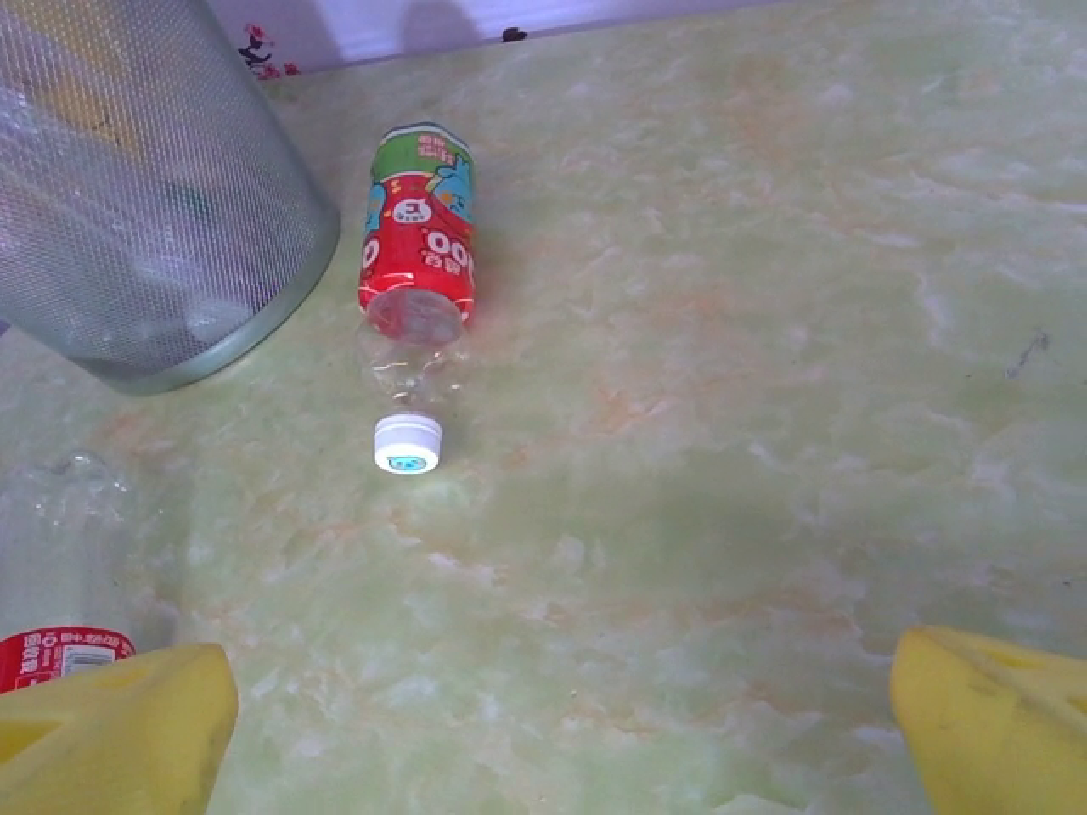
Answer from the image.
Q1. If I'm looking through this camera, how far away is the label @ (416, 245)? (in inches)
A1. 13.2 inches.

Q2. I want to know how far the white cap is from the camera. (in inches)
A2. 11.8 inches.

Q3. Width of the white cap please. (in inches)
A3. 1.1 inches.

